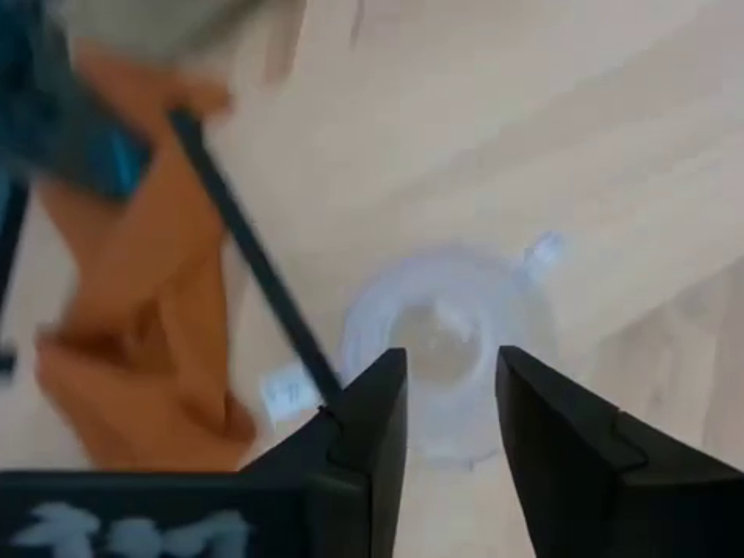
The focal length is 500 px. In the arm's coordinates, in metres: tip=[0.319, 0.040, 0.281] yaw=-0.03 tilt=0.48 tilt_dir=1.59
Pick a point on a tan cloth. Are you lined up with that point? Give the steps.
Tan cloth: pixel (132, 357)
Where the gripper would land: (429, 353)
Error right in the image: about -0.216 m
Error up in the image: about -0.007 m
Image right, in the arm's axes = (cos(yaw), sin(yaw)) = (cos(-0.03), sin(-0.03)) = (1.000, -0.030)
Image up, in the arm's axes = (-sin(yaw), cos(yaw)) = (0.030, 1.000)
Move = error right * image right + error up * image up = -0.216 * (1.000, -0.030) + (-0.007) * (0.030, 1.000) = (-0.216, -0.001) m
Target = tip + move = (0.319, 0.040) + (-0.216, -0.001) = (0.103, 0.039) m
Distance to move = sqrt((-0.216)^2 + (-0.001)^2) = 0.216 m
Lined up (within 0.02 m)? 0.216 >= 0.02, so no
